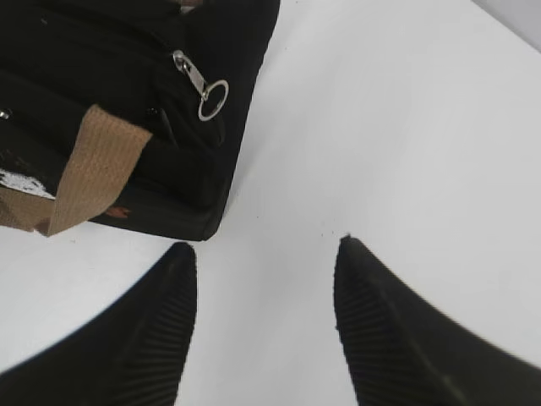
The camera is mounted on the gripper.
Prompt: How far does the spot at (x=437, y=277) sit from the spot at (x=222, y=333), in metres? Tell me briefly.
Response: ~0.203 m

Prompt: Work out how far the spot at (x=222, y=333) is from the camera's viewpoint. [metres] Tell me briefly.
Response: Estimated at 0.346 m.

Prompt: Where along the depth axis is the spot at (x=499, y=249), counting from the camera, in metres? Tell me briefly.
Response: Around 0.403 m.

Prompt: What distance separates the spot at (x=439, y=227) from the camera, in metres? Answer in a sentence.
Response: It's roughly 0.394 m from the lens.

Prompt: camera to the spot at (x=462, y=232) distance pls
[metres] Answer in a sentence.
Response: That's 0.398 m.

